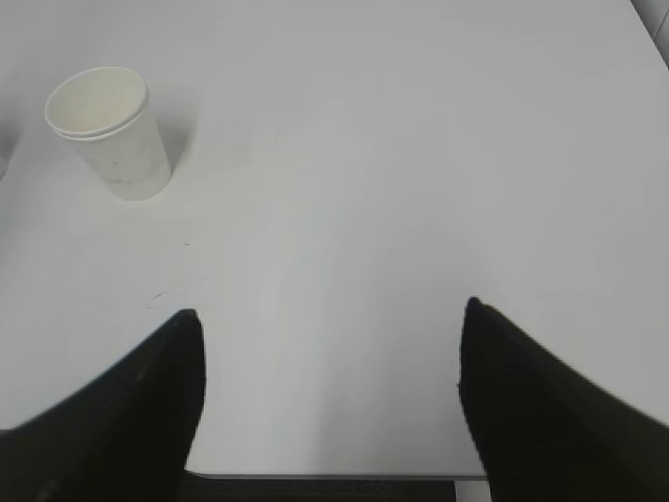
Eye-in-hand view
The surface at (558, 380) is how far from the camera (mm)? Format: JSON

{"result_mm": 85}

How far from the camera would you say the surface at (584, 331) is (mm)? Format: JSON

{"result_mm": 348}

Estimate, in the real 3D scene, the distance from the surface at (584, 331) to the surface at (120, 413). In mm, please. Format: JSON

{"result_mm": 338}

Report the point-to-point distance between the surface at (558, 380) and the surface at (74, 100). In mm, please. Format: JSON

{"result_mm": 404}

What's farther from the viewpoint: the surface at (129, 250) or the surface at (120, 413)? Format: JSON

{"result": "surface at (129, 250)"}

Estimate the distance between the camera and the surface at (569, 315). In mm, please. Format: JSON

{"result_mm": 355}

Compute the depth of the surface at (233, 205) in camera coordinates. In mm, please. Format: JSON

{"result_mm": 429}

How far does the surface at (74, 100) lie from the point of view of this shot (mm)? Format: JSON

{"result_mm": 390}

